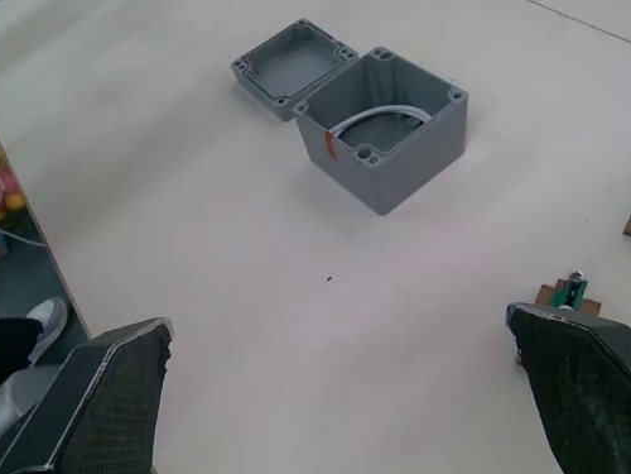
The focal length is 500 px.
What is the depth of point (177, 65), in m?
0.440
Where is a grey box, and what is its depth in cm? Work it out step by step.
Location: (389, 154)
Edge pixels: (327, 171), (442, 80)
Span in the image = sqrt((442 - 327)**2 + (171 - 80)**2) = 147 px
Physical span ~ 8.4 cm
Distance = focal length * physical span / span in the image = 500 * 8.4 / 147 = 28.6 cm
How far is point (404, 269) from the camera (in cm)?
27.5
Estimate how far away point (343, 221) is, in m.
0.304
